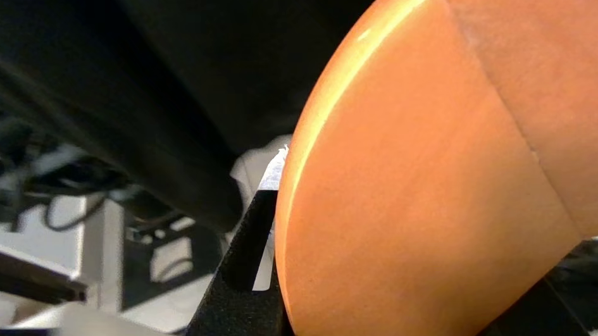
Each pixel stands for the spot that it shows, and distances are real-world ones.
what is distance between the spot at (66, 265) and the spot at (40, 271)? Approx. 6.7 cm.
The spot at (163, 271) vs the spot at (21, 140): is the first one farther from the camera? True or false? True.
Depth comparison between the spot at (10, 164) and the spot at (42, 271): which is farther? The spot at (42, 271).
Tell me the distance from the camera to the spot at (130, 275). Approx. 60.2 cm.
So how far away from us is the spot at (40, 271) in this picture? Approx. 127.0 cm.
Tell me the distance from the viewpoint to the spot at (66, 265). Approx. 130.5 cm.
